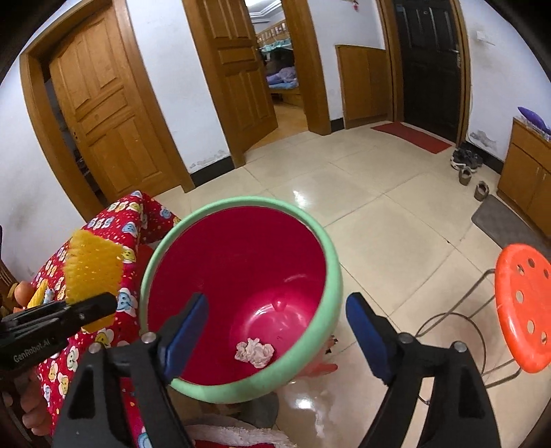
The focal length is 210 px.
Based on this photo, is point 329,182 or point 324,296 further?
point 329,182

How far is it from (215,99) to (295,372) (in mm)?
1579

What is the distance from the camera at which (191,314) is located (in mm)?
90

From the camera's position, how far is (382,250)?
0.811 metres

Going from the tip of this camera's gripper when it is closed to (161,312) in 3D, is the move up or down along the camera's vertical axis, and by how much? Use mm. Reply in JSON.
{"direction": "down", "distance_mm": 62}

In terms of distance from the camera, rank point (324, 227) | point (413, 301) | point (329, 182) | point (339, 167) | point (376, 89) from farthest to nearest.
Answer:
1. point (376, 89)
2. point (339, 167)
3. point (329, 182)
4. point (324, 227)
5. point (413, 301)

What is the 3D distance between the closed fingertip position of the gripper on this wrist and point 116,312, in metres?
0.186

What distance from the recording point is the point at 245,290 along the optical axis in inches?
15.66

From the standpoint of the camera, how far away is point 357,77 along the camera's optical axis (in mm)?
1466

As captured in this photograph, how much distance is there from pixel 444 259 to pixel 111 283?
104.0cm

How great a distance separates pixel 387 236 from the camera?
850 millimetres

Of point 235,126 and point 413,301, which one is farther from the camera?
point 235,126

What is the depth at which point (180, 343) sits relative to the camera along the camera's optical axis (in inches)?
2.95

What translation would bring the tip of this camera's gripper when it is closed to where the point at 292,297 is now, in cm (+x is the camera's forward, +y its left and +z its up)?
(27.8, -3.2, -7.8)

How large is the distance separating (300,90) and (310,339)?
7.248 ft

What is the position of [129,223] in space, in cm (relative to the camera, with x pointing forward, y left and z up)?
(30.3, 25.6, 2.7)

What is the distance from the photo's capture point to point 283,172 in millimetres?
1422

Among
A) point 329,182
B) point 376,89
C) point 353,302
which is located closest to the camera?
point 353,302

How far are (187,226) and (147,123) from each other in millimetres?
1530

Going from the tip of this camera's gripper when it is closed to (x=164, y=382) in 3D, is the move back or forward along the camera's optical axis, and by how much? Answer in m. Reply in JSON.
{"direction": "back", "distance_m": 0.074}

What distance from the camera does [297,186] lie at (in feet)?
4.161

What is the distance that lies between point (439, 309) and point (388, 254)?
321mm

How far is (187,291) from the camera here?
1.001ft

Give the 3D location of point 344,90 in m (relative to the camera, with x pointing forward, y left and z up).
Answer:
(1.527, -0.640, 1.386)

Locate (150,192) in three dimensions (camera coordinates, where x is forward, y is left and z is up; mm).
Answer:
(1599, 1111, 412)

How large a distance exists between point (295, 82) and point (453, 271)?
3.256m
